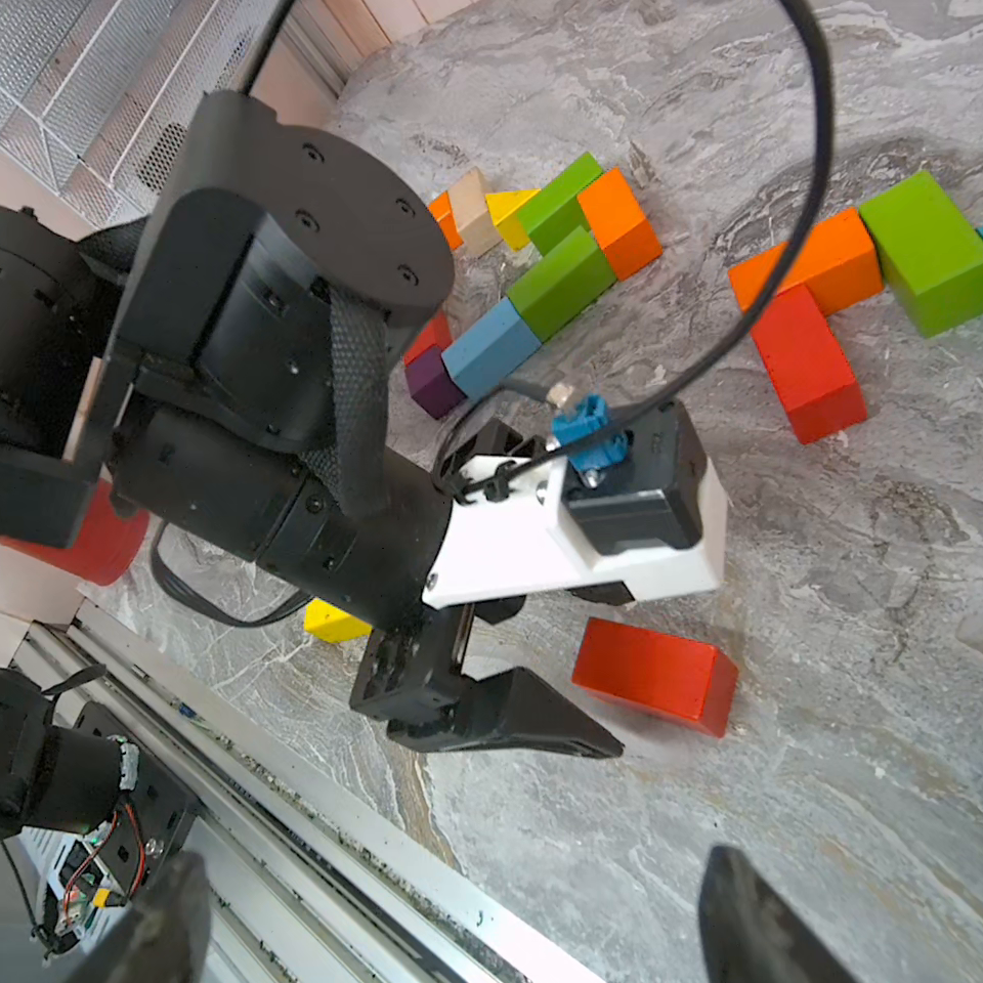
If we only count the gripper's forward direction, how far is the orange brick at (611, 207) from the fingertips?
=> About 393 mm
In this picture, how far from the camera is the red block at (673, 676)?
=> About 281 mm
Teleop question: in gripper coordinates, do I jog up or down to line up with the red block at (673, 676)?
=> Down
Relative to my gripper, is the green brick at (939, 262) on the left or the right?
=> Right
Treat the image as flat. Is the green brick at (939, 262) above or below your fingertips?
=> Above
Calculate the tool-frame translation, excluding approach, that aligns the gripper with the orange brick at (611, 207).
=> 91 mm to the right and 49 mm up
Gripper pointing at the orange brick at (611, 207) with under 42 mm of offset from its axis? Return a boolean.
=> False
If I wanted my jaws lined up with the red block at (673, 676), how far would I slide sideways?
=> 86 mm to the right
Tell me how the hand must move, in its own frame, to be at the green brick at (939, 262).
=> 198 mm to the right, 43 mm up and 236 mm forward
